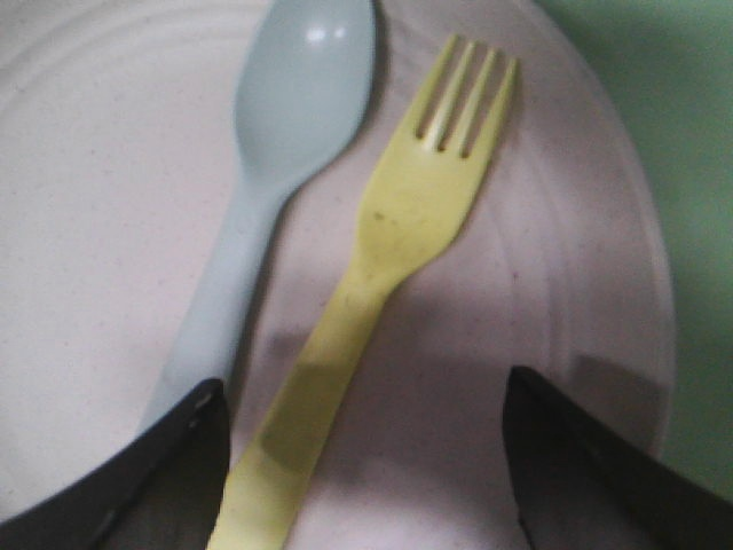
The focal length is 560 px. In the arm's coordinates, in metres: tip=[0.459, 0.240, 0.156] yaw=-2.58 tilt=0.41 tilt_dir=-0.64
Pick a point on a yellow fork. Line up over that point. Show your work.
Yellow fork: pixel (428, 172)
Where the gripper would land: (391, 392)
Offset right in the picture ≈ 0.011 m
Offset up in the picture ≈ 0.052 m
Picture right, in the arm's axes = (cos(yaw), sin(yaw)) = (cos(-2.58), sin(-2.58)) = (-0.846, -0.533)
Picture up, in the arm's axes = (-sin(yaw), cos(yaw)) = (0.533, -0.846)
Move = offset right * picture right + offset up * picture up = 0.011 * (-0.846, -0.533) + 0.052 * (0.533, -0.846) = (0.018, -0.050) m
Target = tip + move = (0.459, 0.240) + (0.018, -0.050) = (0.477, 0.190) m
Length of the move = sqrt(0.018^2 + (-0.050)^2) = 0.053 m
Already lined up (within 0.02 m)? 0.053 >= 0.02, so no
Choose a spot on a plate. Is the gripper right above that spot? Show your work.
Plate: pixel (120, 169)
Where the gripper would land: (391, 392)
Offset right in the picture ≈ -0.068 m
Offset up in the picture ≈ 0.058 m
Picture right, in the arm's axes = (cos(yaw), sin(yaw)) = (cos(-2.58), sin(-2.58)) = (-0.846, -0.533)
Picture up, in the arm's axes = (-sin(yaw), cos(yaw)) = (0.533, -0.846)
Move = offset right * picture right + offset up * picture up = -0.068 * (-0.846, -0.533) + 0.058 * (0.533, -0.846) = (0.088, -0.013) m
Target = tip + move = (0.459, 0.240) + (0.088, -0.013) = (0.547, 0.227) m
Length of the move = sqrt(0.088^2 + (-0.013)^2) = 0.089 m
Lined up (within 0.02 m)? 0.089 >= 0.02, so no
